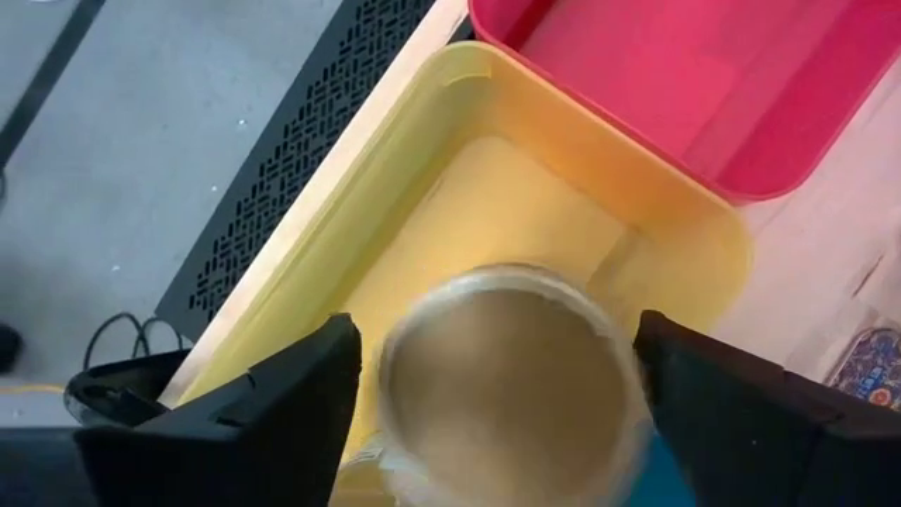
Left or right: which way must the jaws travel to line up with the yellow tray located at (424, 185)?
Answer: left
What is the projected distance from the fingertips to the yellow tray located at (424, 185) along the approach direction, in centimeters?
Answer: 12.3
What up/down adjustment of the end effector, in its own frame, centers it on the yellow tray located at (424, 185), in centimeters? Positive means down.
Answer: -1.3
